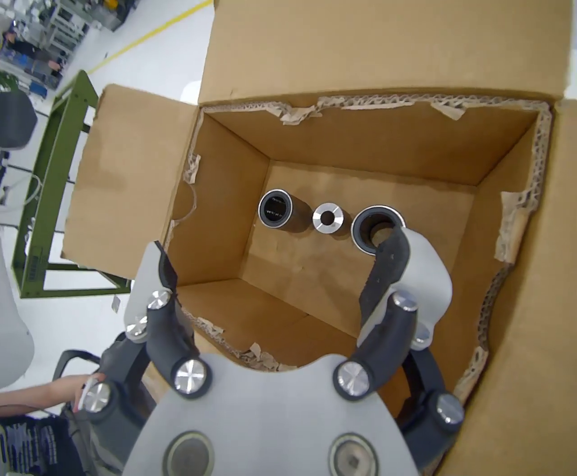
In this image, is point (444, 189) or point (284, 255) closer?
point (444, 189)

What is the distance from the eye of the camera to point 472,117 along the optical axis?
12.5 cm

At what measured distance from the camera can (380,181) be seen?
0.904 ft

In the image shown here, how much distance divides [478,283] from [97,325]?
272.9 cm

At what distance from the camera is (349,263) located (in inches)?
11.25

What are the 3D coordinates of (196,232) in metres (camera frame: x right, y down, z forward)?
(-0.109, 0.006, 0.283)

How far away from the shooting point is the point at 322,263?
30.5 centimetres

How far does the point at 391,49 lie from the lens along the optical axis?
0.437 feet

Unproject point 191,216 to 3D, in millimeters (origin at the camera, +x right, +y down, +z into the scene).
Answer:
(-110, -14, 272)

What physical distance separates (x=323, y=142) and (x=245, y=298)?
8.91 inches

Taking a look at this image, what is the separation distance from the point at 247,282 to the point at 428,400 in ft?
1.07

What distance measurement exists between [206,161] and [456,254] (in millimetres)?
311

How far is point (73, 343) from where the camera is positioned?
2.08 m

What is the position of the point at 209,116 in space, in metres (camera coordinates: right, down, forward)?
(-0.084, -0.135, 0.257)

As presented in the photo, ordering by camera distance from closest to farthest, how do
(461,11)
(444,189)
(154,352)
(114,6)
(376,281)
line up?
(154,352) → (376,281) → (461,11) → (444,189) → (114,6)

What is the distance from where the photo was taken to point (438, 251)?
0.23m

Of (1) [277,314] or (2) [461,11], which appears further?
(1) [277,314]

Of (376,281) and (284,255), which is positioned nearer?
(376,281)

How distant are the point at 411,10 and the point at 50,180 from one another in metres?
0.82

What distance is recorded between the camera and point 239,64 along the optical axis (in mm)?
208

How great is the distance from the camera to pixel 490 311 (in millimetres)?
113

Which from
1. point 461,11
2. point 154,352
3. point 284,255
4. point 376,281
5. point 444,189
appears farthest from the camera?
point 284,255

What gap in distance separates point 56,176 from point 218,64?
63.3cm
